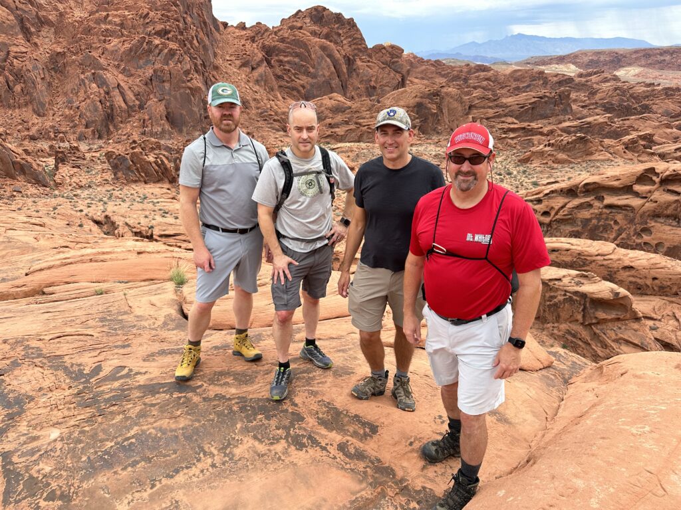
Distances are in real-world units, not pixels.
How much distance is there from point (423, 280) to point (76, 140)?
4017 centimetres

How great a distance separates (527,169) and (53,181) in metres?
27.7

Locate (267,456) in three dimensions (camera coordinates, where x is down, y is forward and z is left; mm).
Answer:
(1467, 3135, 534)

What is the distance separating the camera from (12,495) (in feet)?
8.67

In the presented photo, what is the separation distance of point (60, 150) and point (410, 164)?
29194 millimetres

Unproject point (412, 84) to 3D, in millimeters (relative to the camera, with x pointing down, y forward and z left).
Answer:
(-22826, 57719, -9655)

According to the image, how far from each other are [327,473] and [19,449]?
7.07 ft

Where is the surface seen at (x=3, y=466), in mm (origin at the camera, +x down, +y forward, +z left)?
(1395, 2842, 2219)

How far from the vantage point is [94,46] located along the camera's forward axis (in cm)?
4038

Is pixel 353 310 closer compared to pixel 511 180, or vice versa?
pixel 353 310

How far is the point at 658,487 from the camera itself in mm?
2180

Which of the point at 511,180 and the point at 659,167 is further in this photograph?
the point at 511,180

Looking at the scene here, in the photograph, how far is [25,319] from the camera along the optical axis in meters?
5.27

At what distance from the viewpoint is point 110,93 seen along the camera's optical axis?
3750cm

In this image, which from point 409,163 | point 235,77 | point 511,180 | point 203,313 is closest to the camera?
point 409,163

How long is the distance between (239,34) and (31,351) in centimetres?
5989

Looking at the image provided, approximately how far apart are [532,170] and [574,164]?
2.77m

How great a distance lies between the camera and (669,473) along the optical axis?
2.27m

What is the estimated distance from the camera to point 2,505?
257 centimetres

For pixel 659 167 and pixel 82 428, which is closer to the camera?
pixel 82 428

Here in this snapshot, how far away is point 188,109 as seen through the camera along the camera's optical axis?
127 ft

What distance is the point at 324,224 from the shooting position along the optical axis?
12.8ft

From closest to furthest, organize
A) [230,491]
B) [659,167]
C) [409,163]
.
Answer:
[230,491], [409,163], [659,167]
